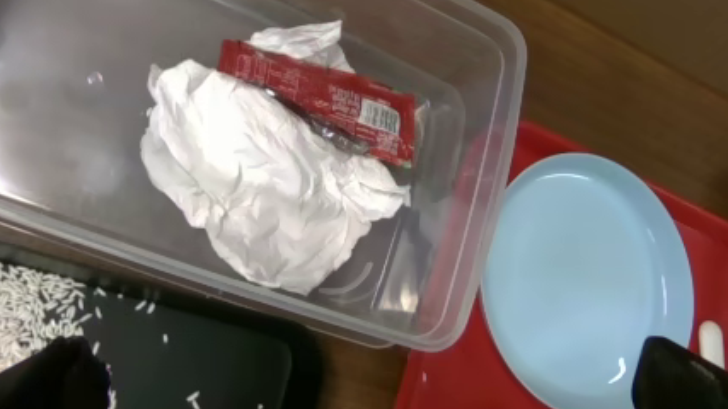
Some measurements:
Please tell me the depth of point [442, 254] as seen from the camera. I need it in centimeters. 32.1
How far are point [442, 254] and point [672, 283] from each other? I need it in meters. 0.215
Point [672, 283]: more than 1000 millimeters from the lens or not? no
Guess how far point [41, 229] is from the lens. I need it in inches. 8.3
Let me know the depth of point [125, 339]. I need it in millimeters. 304
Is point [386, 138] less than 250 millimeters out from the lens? no
